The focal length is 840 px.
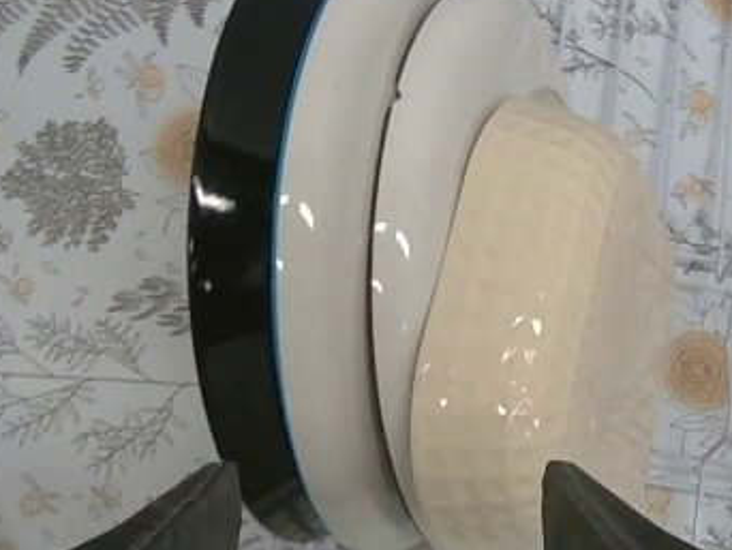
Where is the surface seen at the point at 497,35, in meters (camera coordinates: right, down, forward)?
(0.038, -0.069, 0.252)

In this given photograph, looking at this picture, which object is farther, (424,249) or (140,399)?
(140,399)

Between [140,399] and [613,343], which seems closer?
[613,343]

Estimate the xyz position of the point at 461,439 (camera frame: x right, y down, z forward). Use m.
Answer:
(0.025, 0.043, 0.213)

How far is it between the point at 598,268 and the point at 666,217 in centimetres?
21.3

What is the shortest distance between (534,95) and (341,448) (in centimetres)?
12.5

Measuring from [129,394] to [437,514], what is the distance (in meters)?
0.197

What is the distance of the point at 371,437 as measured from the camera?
0.225m

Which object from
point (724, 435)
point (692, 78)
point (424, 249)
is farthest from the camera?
point (692, 78)

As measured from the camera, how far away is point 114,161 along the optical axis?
399 millimetres

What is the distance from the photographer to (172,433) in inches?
14.68

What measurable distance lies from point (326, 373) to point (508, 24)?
120 mm

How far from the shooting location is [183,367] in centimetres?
38.0

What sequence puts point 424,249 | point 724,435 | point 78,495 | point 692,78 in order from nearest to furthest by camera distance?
1. point 424,249
2. point 78,495
3. point 724,435
4. point 692,78

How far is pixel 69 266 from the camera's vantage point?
1.266 feet

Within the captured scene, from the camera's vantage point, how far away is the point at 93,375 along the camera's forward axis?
37.6cm

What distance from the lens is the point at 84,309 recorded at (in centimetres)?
38.2

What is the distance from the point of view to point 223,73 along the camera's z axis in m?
0.213

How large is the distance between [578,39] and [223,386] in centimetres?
30.4

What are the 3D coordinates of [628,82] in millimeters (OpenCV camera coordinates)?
(133, -96, 433)

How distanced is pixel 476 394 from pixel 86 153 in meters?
0.257

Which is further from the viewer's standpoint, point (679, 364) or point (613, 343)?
point (679, 364)

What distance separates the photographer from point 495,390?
0.214 m
